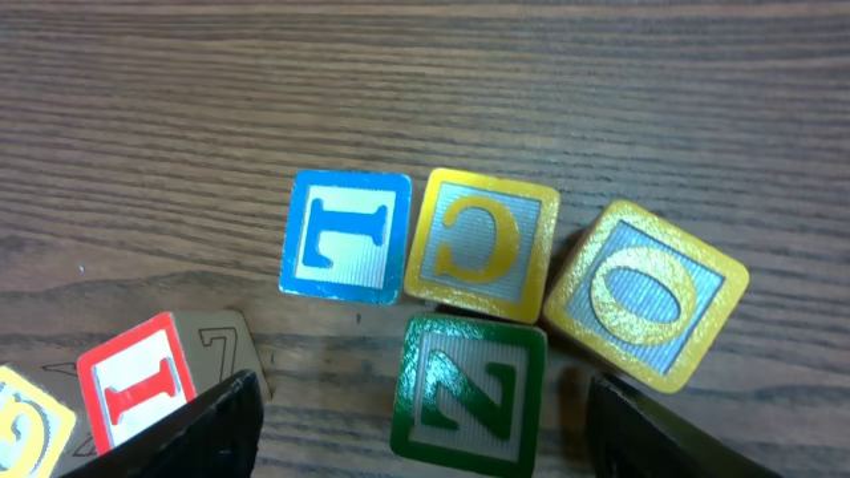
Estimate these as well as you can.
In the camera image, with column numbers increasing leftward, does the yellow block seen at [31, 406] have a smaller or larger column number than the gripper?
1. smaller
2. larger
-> 2
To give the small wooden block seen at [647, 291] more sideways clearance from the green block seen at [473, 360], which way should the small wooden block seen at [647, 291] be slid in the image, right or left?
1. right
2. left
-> 1
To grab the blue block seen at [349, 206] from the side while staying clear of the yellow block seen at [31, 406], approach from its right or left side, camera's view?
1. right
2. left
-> 1
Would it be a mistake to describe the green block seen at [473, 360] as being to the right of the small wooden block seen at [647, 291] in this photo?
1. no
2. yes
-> 2
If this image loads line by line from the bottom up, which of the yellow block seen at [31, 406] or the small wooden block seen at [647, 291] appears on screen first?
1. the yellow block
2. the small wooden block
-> 1
